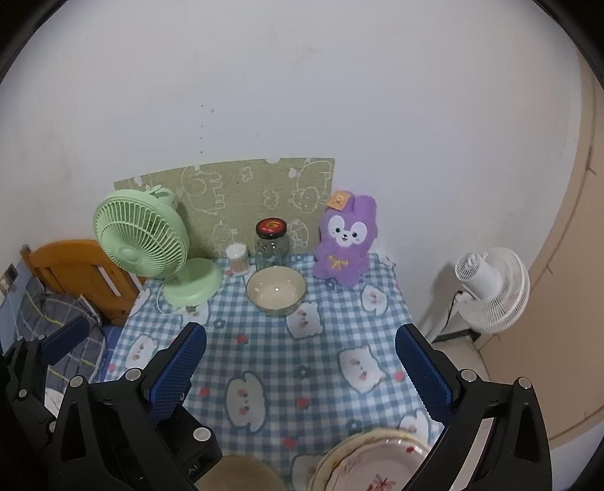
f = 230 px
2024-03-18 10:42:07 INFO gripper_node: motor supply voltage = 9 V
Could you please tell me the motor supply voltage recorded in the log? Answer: The log gives the motor supply voltage as 9 V.
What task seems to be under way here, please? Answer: Possibly handling tableware, though it's unclear.
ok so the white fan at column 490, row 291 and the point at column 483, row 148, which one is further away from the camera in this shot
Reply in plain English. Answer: The white fan at column 490, row 291 sits farther back.
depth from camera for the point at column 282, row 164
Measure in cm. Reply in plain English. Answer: Roughly 49.2 cm from the viewpoint.
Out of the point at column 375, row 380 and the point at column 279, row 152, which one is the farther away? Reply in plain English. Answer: The point at column 279, row 152, it's more distant.
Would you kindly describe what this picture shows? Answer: It shows a table with a blue and white checked cloth holding a green fan, a jar, a purple plush toy, bowls and plates, with a white fan off to the right and dark gripper parts in the foreground.
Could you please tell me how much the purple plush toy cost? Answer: I'm sorry, but the photo doesn't show what the plush toy cost.
